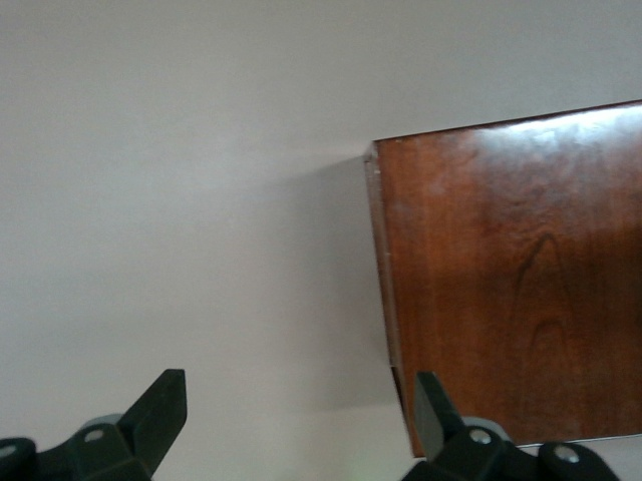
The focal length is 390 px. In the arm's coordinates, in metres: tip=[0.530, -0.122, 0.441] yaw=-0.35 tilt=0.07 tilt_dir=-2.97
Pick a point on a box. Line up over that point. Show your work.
Box: at (521, 271)
Going straight down, the gripper lands at: (334, 249)
Gap right in the image ≈ 0.193 m
Gap up in the image ≈ 0.005 m (measured in the arm's xy plane; from this camera angle, the point appears below the landing spot)
Image right, in the arm's axes = (cos(yaw), sin(yaw)) = (cos(-0.35), sin(-0.35)) = (0.939, -0.343)
Image up, in the arm's axes = (-sin(yaw), cos(yaw)) = (0.343, 0.939)
Move = gap right × image right + gap up × image up = 0.193 × (0.939, -0.343) + 0.005 × (0.343, 0.939) = (0.183, -0.062) m
Target = tip + move = (0.530, -0.122) + (0.183, -0.062) = (0.713, -0.184) m
Length of the move = √(0.183² + (-0.062)²) = 0.193 m
Already lined up (within 0.02 m)? 0.193 ≥ 0.02, so no
